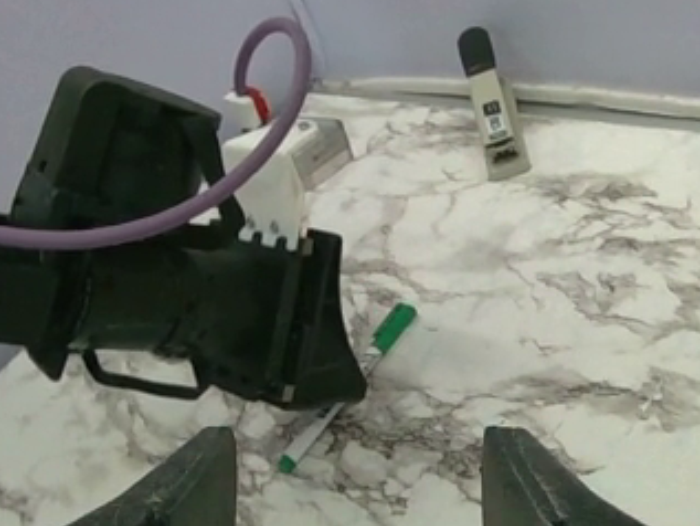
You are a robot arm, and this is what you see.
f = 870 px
Distance of the point at [599, 277] from the lens?
Answer: 54.6 centimetres
Does the camera see the point at [606, 224] at a greater distance than the point at [122, 29]?
Answer: no
please estimate depth for the point at [270, 222]
Answer: 44.8 centimetres
The point at [62, 438] — depth?
Answer: 64.0 centimetres
At what distance from the camera does the point at [191, 184] appear?
Answer: 40.3 centimetres
Could you estimate how far the point at [54, 469] is from the camera?
Answer: 61.6 centimetres
how far apart the point at [270, 222] and the point at [122, 29]
Answer: 42.9 centimetres
Length of the straight line joining the point at [606, 224] and the point at [54, 469]?
Answer: 42.1 centimetres
